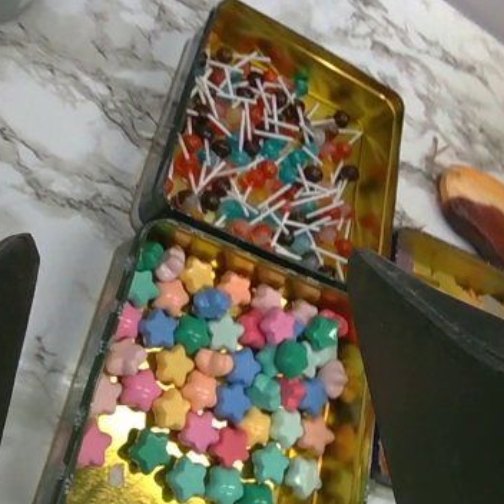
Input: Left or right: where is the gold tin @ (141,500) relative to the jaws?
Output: left
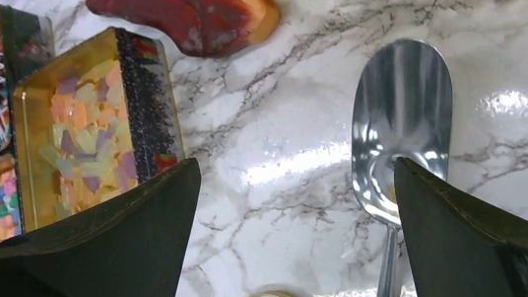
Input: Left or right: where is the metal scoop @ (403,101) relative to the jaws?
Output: right
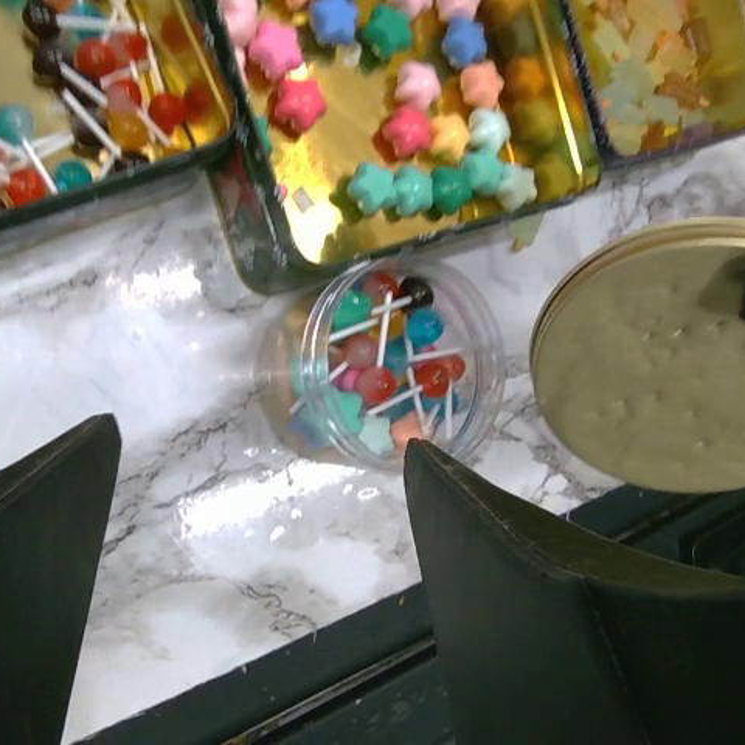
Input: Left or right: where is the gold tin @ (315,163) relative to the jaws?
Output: right
